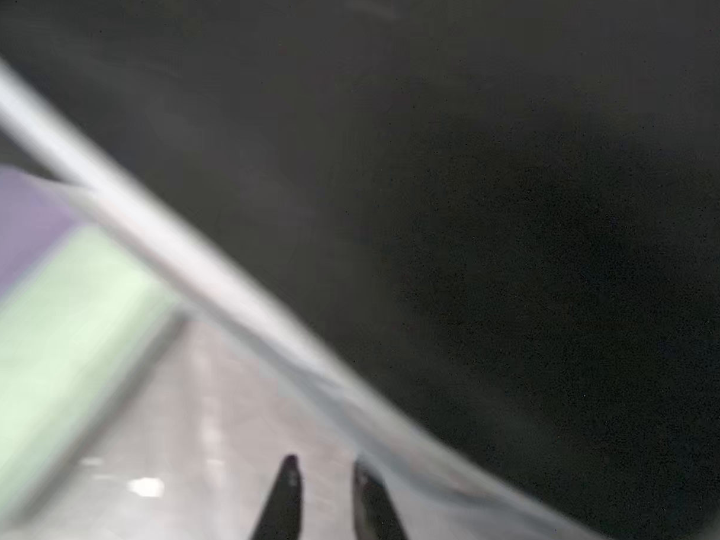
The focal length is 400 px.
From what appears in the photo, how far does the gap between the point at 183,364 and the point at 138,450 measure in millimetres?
51

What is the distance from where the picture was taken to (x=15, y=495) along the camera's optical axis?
0.202 metres

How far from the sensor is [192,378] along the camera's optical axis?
0.244 meters

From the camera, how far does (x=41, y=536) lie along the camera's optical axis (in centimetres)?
20.5

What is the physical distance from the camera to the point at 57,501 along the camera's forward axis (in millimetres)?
211

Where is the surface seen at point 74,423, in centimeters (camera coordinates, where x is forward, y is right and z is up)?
(20.1, -15.4, -7.7)

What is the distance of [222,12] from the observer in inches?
2.66

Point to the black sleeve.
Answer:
(527, 211)

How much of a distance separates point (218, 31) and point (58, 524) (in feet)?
0.861

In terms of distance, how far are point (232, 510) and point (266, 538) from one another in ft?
0.574

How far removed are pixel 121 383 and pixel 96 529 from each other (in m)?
0.072

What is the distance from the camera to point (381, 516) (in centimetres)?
7.8

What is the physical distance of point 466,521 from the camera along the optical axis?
22.7 centimetres

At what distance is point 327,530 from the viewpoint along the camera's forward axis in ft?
0.718

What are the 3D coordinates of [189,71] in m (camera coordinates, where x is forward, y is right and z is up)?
(0.063, -0.029, 0.031)
